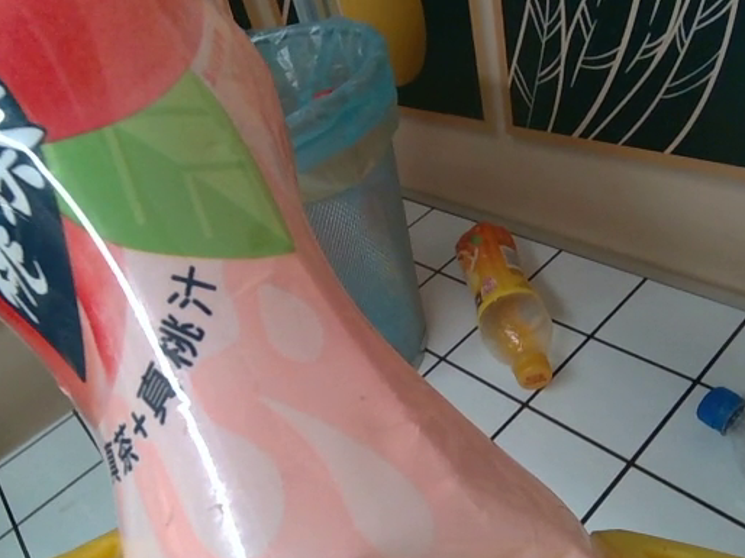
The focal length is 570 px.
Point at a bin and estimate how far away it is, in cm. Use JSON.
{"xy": [331, 67], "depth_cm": 49.0}
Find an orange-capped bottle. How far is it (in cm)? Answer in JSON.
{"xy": [515, 323], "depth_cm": 51.2}
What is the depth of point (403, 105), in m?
0.753
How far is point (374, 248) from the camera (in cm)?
45.1
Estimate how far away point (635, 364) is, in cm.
50.4
